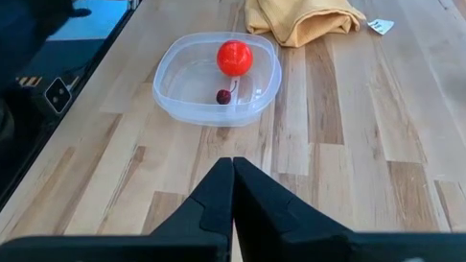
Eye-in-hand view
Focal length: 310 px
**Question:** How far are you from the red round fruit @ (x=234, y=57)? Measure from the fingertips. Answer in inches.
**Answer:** 14.3 in

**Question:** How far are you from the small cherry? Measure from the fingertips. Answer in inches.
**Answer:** 13.5 in

